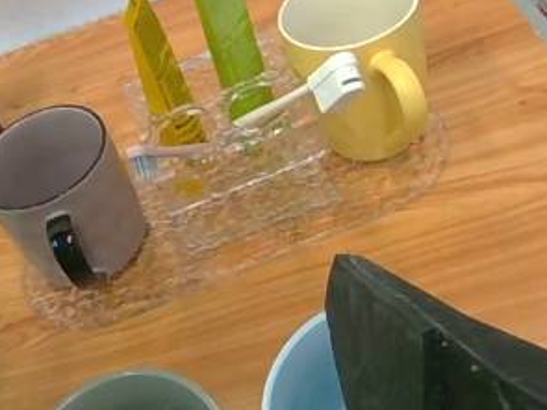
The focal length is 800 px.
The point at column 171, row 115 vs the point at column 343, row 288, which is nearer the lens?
point at column 343, row 288
